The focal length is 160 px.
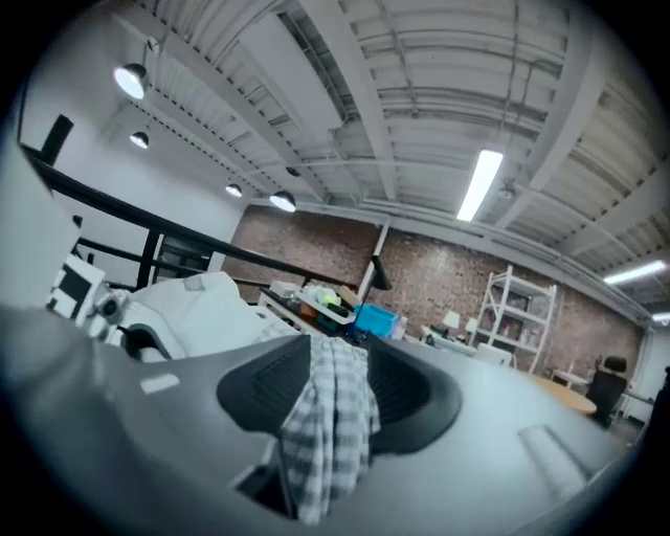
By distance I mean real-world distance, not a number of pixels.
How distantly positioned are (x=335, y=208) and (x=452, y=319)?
319.6 centimetres

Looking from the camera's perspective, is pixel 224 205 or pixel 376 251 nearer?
pixel 376 251

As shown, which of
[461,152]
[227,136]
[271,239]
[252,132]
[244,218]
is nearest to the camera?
[461,152]

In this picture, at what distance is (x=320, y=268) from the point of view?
141.34 inches

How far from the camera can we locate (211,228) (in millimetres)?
4797

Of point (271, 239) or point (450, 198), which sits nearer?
point (450, 198)

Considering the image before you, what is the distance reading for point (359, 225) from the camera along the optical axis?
135.75 inches

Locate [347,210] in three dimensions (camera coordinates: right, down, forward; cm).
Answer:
(22.9, -116.9, 360.2)

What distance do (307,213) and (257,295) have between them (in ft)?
9.40

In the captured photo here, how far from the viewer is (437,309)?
237.0cm

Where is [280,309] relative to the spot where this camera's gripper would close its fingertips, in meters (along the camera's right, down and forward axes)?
(-0.379, 0.275, 0.902)

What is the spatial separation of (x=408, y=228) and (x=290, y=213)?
3.36m

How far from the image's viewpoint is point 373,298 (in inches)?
114.11

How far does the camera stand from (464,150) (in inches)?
53.42

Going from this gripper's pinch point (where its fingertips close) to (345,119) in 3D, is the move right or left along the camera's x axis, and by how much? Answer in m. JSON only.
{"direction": "right", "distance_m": 0.113}

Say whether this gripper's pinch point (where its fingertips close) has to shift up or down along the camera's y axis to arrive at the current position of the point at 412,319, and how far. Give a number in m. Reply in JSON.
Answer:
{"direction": "down", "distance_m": 0.973}

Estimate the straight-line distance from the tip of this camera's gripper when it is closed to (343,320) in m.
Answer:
0.77

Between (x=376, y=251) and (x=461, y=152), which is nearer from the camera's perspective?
(x=461, y=152)

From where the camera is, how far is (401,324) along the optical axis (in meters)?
1.02

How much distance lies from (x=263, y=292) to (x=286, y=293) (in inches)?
6.93

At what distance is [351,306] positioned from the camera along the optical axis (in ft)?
4.12

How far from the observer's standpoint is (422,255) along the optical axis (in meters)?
2.70

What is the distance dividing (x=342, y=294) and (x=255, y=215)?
551.7 centimetres

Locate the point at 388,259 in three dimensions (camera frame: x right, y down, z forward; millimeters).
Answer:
(998, -33, 2968)

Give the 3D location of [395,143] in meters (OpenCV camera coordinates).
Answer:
(0.792, -1.600, 1.803)

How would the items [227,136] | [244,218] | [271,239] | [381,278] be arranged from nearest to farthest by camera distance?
1. [381,278]
2. [227,136]
3. [271,239]
4. [244,218]

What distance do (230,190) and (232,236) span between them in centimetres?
214.6
